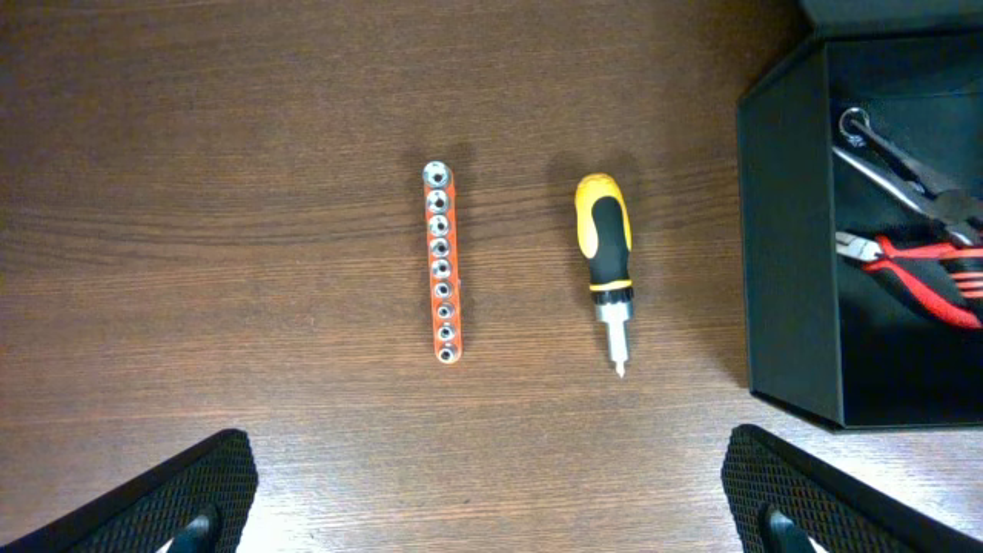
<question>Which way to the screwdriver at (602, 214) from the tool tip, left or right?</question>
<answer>right</answer>
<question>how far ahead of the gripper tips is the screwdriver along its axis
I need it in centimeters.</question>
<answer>19.5 centimetres</answer>
